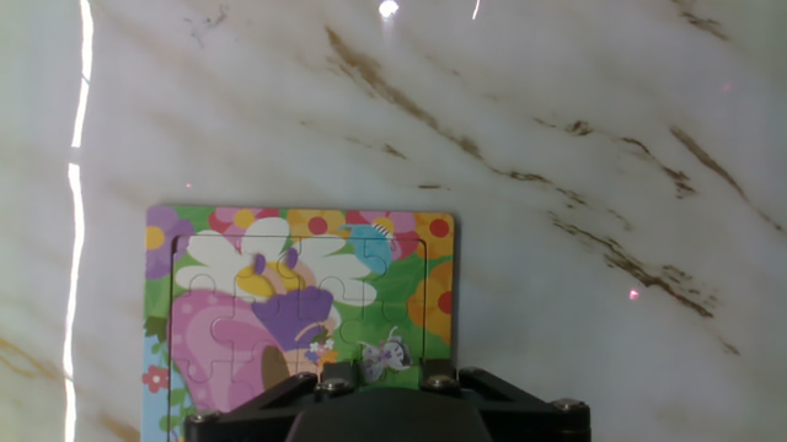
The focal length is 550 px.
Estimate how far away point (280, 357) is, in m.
0.267
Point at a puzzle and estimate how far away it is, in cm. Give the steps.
Position in the image: (301, 312)
Edge pixels: (145, 322), (450, 330)
Size in the image = sqrt((450 - 145)**2 + (330 - 322)**2) = 305 px
True size ~ 14.7 cm
Distance from the camera = focal length * true size / size in the image = 550 * 14.7 / 305 = 26.5 cm
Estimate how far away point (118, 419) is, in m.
0.274
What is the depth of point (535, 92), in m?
0.268
